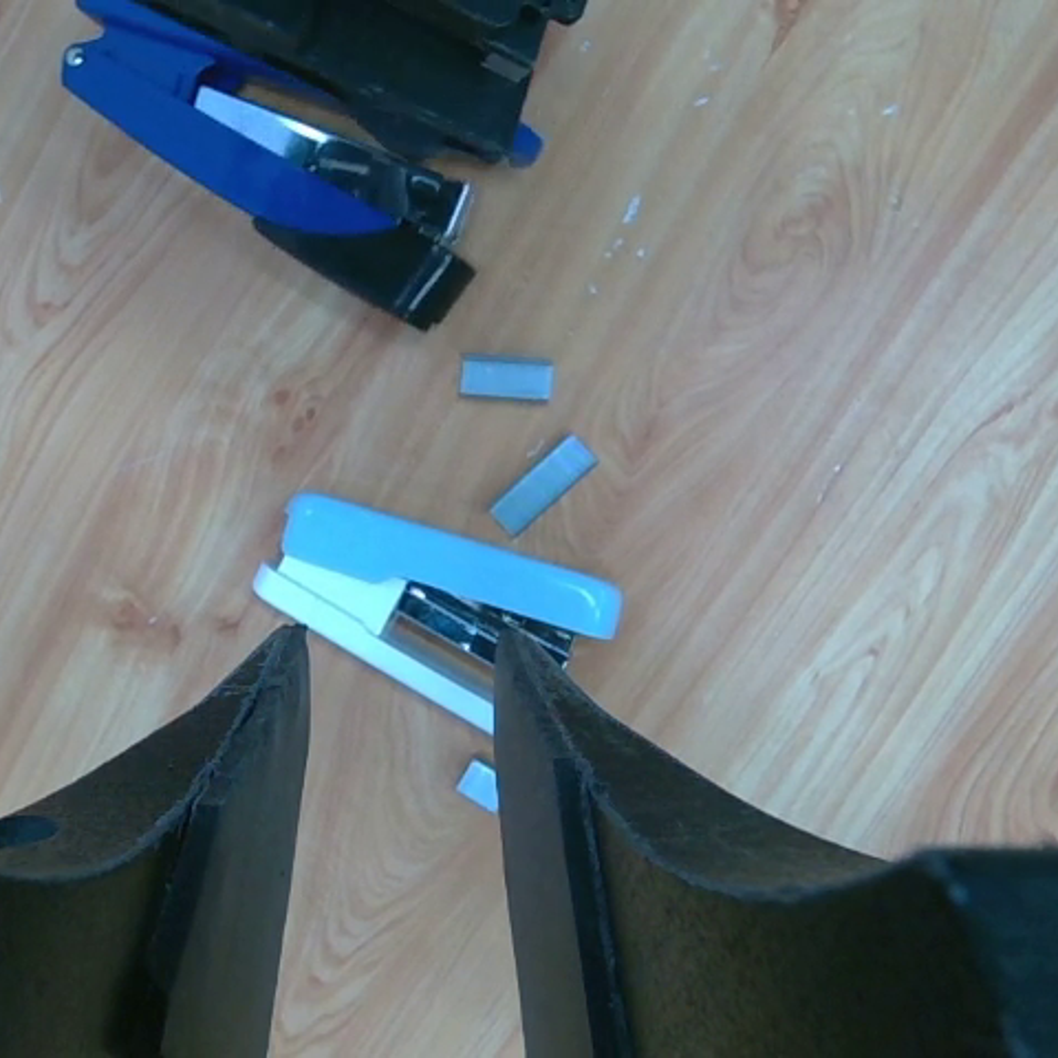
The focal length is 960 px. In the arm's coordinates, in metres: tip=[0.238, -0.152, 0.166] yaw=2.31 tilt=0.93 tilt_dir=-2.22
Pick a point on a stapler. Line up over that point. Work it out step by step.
Stapler: pixel (413, 594)
Where the gripper would land: (512, 601)
Gap right in the picture ≈ -0.026 m
Gap up in the picture ≈ 0.002 m
Picture right, in the arm's axes = (cos(yaw), sin(yaw)) = (cos(2.31), sin(2.31)) = (-0.674, 0.739)
Picture up, in the arm's axes = (-sin(yaw), cos(yaw)) = (-0.739, -0.674)
Move = gap right * picture right + gap up * picture up = -0.026 * (-0.674, 0.739) + 0.002 * (-0.739, -0.674) = (0.016, -0.021) m
New position = tip + move = (0.238, -0.152) + (0.016, -0.021) = (0.254, -0.173) m
Distance to move = sqrt(0.016^2 + (-0.021)^2) = 0.026 m
Lined up before the move (within 0.02 m)? 0.026 >= 0.02, so no
